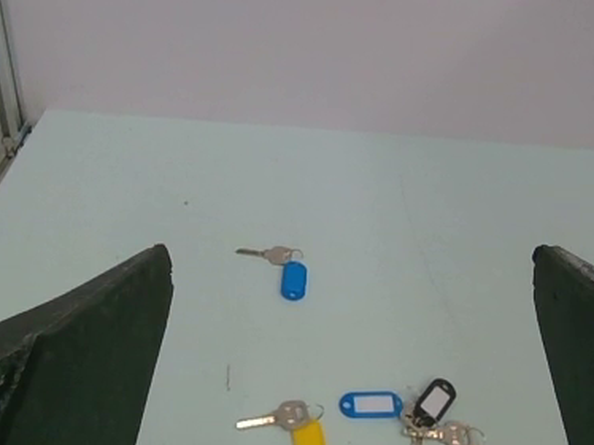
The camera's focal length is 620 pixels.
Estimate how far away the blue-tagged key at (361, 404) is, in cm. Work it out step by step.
Physical size ≈ 4.8 cm
Opposite edges: (340, 404), (402, 404)
Size in the image = 402 − 340 = 62 px
Distance from the camera = focal length × physical size / size in the image = 620 × 4.8 / 62 = 48.0 cm
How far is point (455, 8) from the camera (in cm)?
71.8
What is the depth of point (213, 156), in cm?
71.9
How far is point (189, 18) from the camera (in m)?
0.698
